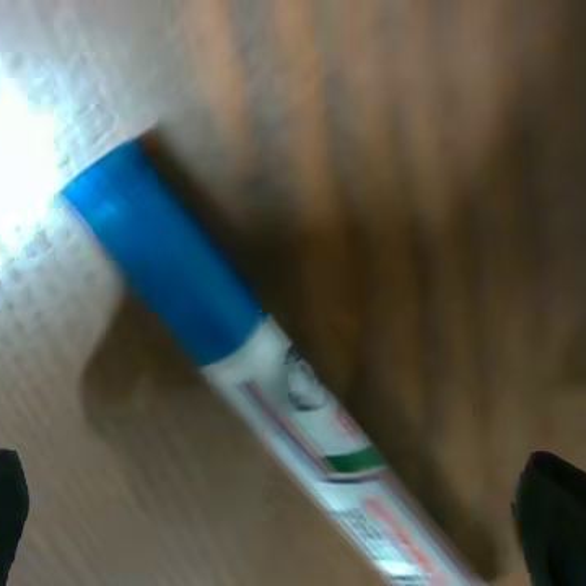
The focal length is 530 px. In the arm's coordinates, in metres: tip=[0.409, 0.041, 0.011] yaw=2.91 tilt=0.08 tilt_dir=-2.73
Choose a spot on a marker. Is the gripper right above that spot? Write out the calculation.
Marker: pixel (230, 368)
Spot straight below the gripper: (257, 443)
Gap right in the image ≈ -0.005 m
Gap up in the image ≈ 0.018 m
Image right, in the arm's axes = (cos(yaw), sin(yaw)) = (cos(2.91), sin(2.91)) = (-0.973, 0.230)
Image up, in the arm's axes = (-sin(yaw), cos(yaw)) = (-0.230, -0.973)
Move = gap right * image right + gap up * image up = -0.005 * (-0.973, 0.230) + 0.018 * (-0.230, -0.973) = (0.001, -0.019) m
New position = tip + move = (0.409, 0.041) + (0.001, -0.019) = (0.410, 0.022) m
Distance to move = sqrt(0.001^2 + (-0.019)^2) = 0.019 m
Lined up (within 0.02 m)? 0.019 < 0.02, so yes
